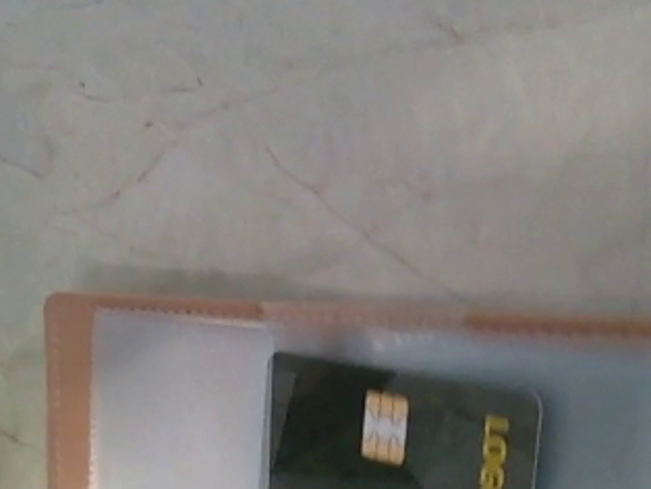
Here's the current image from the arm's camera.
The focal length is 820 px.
Query: How much distance separates the camera from the spot at pixel (511, 394)?
Result: about 5.3 in
Query: What's the distance to the spot at pixel (307, 318) from the camera position?
Result: about 6.4 in
Query: What is the distance between the camera and the spot at pixel (401, 9)?
Result: about 6.2 in
Query: Estimate the distance from the camera to the spot at pixel (475, 204).
Result: about 5.7 in
Query: Find the distance between the spot at pixel (475, 204) and the spot at pixel (168, 40).
Result: about 3.3 in
Query: Measure the spot at pixel (511, 394) to the spot at pixel (40, 380), straight line.
Result: about 4.9 in
